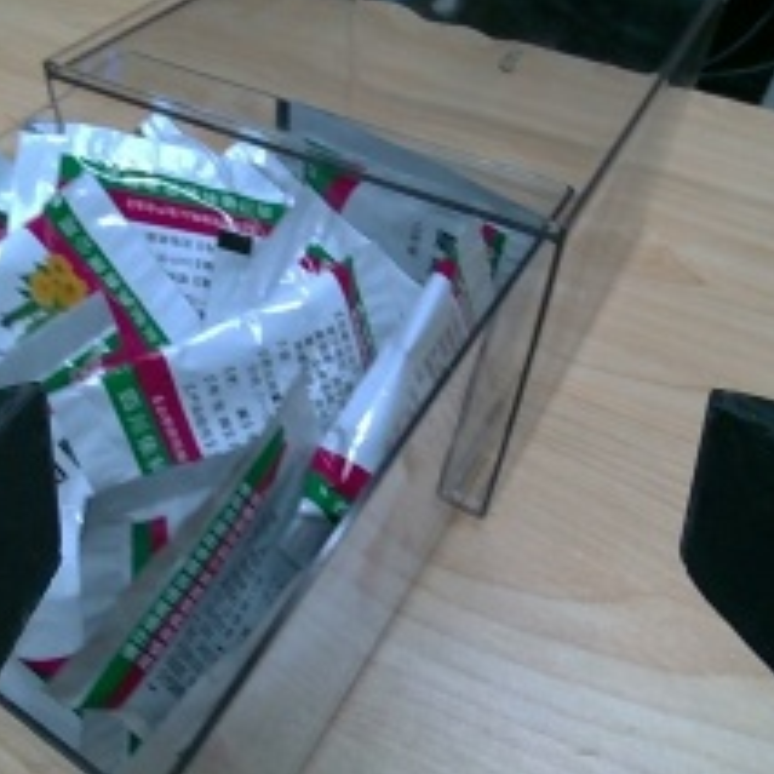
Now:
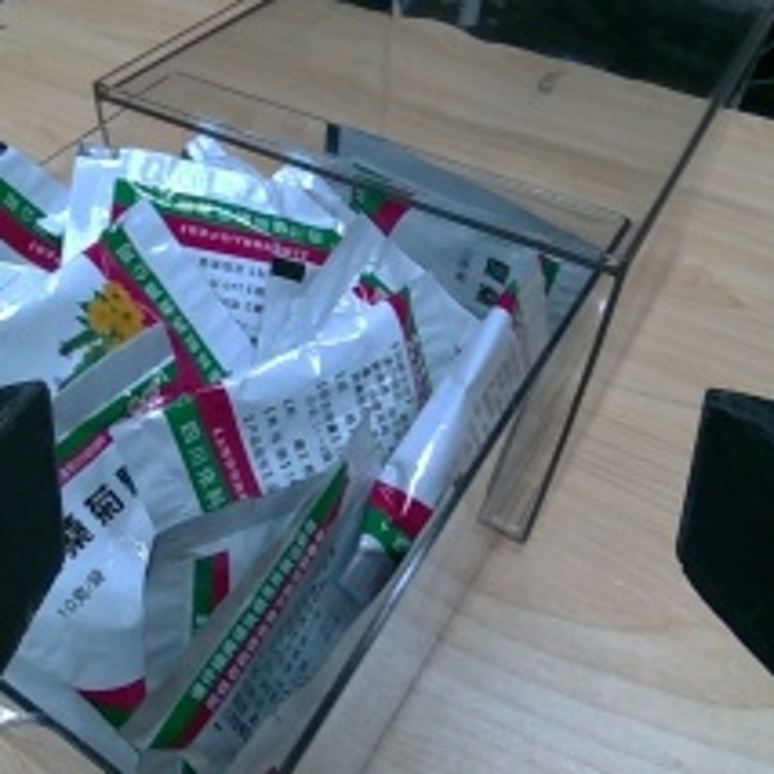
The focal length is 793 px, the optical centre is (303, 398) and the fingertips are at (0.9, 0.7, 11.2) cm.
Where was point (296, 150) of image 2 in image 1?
[246, 126]
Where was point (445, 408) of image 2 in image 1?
[385, 374]
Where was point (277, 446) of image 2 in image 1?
[219, 414]
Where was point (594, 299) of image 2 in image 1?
[536, 267]
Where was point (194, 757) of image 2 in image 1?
[131, 719]
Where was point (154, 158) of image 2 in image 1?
[100, 133]
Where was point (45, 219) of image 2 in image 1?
out of view
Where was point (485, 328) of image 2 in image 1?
[424, 295]
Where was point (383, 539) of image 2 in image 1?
[322, 503]
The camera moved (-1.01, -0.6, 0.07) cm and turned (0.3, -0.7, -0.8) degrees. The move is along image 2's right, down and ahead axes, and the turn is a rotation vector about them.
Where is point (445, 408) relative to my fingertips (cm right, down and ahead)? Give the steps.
Same point in image 1: (385, 374)
Lens distortion: small
With the camera's turn undone = (385, 374) rotated by (-0.3, 0.7, 0.8) degrees = (395, 379)
Shift in x = 395 - 445 = -50 px
Pixels from centre = 395 - 303 = 92 px
Depth = (focal length · move right - pixels from centre · move ahead) / shift = (793 · (-1.01) - 92 · 0.07) / (-50) = (-800.93 - 6.44) / (-50) = -807.37 / (-50) = 16.1 cm
Right of the camera = (x - centre x) · depth / focal length = (445 - 303) · 16.1 / 793 = 2.9 cm
Down from the camera = (y - centre y) · depth / focal length = (408 - 398) · 16.1 / 793 = 0.2 cm
Offset = (right, down, depth) - fingertips = (2.9, 0.2, 16.1) - (0.9, 0.7, 11.2) = (2.0, -0.5, 4.9) cm
Would the fingertips close on that exact spot? no
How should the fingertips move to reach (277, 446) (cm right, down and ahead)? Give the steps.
Same point in image 1: (219, 414)
Lens distortion: small
With the camera's turn undone = (219, 414) rotated by (-0.3, 0.7, 0.8) degrees = (229, 417)
Shift in x = 229 - 277 = -48 px
Pixels from centre = 229 - 303 = -74 px
Depth = (focal length · move right - pixels from centre · move ahead) / shift = (793 · (-1.01) - (-74) · 0.07) / (-48) = (-800.93 - (-5.18)) / (-48) = -795.75 / (-48) = 16.6 cm
Right of the camera = (x - centre x) · depth / focal length = (277 - 303) · 16.6 / 793 = -0.5 cm
Down from the camera = (y - centre y) · depth / focal length = (446 - 398) · 16.6 / 793 = 1.0 cm
Offset = (right, down, depth) - fingertips = (-0.5, 1.0, 16.6) - (0.9, 0.7, 11.2) = (-1.4, 0.3, 5.4) cm
Would the fingertips close on that exact spot? no
